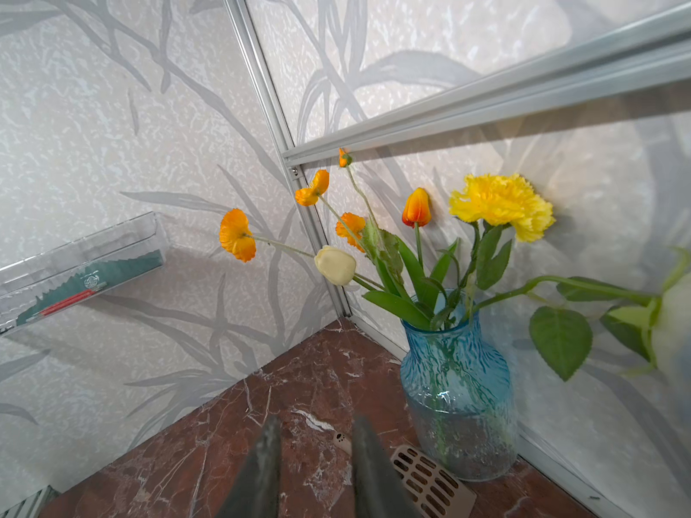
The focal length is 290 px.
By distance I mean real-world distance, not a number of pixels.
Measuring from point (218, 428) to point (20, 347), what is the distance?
396 millimetres

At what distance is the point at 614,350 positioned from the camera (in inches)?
10.85

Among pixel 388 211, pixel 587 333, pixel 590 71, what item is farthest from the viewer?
pixel 388 211

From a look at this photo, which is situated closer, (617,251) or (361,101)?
(617,251)

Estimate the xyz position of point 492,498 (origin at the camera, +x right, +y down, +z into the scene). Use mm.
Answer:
(164, 253, 347)

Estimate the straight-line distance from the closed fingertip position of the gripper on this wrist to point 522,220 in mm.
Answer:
212

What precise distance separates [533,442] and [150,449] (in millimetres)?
661

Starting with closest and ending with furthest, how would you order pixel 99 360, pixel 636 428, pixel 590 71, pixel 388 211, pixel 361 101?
pixel 590 71 < pixel 636 428 < pixel 361 101 < pixel 388 211 < pixel 99 360

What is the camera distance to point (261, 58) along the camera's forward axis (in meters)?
0.566

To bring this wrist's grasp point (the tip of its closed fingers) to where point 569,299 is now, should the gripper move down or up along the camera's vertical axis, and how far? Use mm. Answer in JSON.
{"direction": "up", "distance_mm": 23}

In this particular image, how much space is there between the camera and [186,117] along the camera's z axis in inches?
21.43

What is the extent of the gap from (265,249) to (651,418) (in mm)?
617

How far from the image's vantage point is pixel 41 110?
43.8cm

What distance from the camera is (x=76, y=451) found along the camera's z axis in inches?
21.69

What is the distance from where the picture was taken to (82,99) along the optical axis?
1.515 feet

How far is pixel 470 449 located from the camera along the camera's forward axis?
0.353 meters

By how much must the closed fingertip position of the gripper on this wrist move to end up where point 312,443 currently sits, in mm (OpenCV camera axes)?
(-47, 226, 371)

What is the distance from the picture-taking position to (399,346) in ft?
1.994

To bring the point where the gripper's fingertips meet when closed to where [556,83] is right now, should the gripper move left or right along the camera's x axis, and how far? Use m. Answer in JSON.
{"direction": "right", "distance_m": 0.139}

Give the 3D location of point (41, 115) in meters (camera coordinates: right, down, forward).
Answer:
(-0.515, -0.227, 0.439)

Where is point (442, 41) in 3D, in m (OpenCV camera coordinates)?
(0.086, -0.185, 0.277)

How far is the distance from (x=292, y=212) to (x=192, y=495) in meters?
0.532

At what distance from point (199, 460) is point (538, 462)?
0.517 m

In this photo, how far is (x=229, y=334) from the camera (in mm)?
666

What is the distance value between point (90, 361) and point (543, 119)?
2.589 ft

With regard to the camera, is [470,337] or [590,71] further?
[470,337]

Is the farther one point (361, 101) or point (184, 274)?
point (184, 274)
